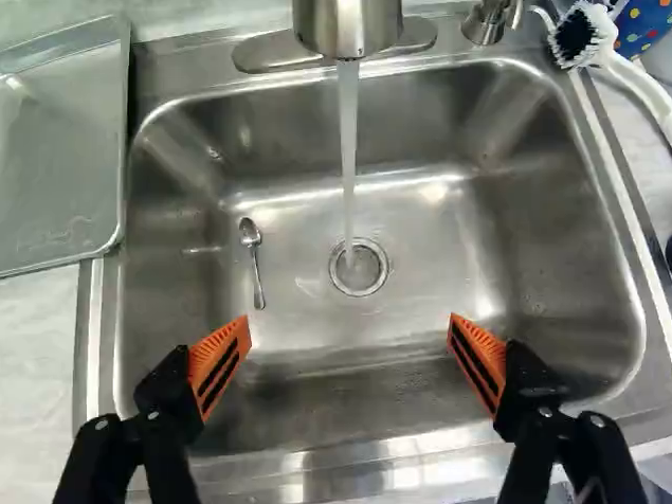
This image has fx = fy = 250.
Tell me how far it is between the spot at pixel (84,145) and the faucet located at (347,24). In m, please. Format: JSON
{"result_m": 0.378}
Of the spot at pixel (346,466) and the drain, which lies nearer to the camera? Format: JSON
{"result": "spot at pixel (346,466)"}
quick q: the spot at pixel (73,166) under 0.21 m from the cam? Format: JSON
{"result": false}
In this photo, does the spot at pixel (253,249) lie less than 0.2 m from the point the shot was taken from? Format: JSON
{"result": false}
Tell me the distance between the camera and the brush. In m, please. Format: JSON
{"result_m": 0.269}
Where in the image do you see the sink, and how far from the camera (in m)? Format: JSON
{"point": [421, 247], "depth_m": 0.479}
